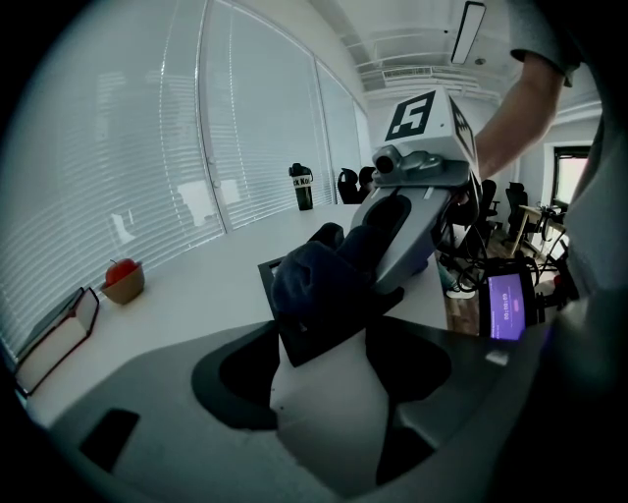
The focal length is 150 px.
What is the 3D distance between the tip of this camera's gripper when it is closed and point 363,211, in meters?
0.113

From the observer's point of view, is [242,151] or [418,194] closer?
[418,194]

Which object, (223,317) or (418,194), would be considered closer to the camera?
(418,194)

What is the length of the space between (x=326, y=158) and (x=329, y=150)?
3.82 inches

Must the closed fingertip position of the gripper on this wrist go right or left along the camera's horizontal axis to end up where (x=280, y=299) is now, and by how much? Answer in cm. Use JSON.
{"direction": "left", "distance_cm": 3.4}

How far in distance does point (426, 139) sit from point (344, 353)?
19.4 cm

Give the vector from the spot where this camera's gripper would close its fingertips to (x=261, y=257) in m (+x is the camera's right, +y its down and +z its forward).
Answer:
(-0.112, -0.036, 0.164)

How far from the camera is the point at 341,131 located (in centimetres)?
128.8

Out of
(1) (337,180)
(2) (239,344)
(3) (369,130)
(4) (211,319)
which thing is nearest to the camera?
(2) (239,344)

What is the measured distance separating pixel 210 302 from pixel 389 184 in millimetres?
260

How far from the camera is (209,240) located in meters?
0.506

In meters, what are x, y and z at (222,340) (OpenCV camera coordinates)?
(-0.042, 0.041, 0.054)

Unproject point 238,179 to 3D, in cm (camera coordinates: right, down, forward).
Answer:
(-33.9, -30.7, 57.6)

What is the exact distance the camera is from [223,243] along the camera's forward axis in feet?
1.371

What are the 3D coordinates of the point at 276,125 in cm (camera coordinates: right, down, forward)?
(-22.3, -69.8, 67.7)

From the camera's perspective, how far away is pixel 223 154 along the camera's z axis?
49.2cm

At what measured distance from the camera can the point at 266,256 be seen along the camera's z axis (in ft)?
0.895

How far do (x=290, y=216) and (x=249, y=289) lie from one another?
47.4 centimetres

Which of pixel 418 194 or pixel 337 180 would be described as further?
pixel 337 180

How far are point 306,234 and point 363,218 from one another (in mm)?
223

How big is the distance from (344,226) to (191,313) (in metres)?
0.350

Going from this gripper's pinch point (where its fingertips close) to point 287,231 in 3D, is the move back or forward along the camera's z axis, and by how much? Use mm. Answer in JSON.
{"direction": "forward", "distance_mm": 306}

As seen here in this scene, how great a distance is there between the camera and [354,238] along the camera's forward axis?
0.119 meters

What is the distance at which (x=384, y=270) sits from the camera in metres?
0.114

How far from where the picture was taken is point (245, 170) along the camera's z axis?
1.952 ft

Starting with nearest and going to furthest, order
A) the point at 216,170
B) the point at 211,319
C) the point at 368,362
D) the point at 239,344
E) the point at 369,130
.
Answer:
the point at 239,344 → the point at 368,362 → the point at 211,319 → the point at 216,170 → the point at 369,130

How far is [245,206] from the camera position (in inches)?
24.63
